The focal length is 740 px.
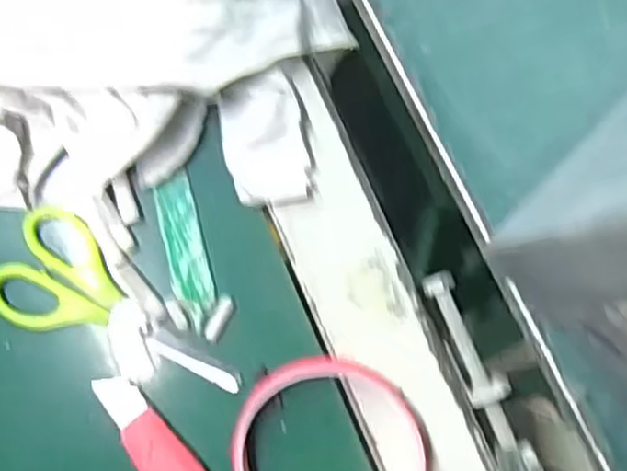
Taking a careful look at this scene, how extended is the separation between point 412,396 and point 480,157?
123 millimetres

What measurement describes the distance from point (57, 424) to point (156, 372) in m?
0.056

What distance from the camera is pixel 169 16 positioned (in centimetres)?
31.8

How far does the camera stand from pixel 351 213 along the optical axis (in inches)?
14.12

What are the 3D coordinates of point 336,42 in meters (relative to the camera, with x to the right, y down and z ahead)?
(0.012, -0.100, 0.380)

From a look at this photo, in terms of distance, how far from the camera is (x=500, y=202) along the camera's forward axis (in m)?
0.377

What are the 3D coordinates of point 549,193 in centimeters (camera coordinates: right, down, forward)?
(11.5, -2.1, 37.8)

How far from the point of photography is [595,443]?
1.215 feet

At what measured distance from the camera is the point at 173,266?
0.358 meters

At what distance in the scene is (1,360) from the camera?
356 millimetres

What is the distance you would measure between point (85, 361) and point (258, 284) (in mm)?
94

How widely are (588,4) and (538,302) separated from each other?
0.508ft

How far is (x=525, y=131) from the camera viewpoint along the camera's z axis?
1.249 ft

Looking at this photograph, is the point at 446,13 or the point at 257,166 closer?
the point at 257,166

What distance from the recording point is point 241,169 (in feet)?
1.152

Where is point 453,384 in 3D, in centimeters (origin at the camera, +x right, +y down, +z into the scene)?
(6.4, 6.9, 35.5)

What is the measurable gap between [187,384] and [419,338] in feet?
0.370

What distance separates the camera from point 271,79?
34.9 cm
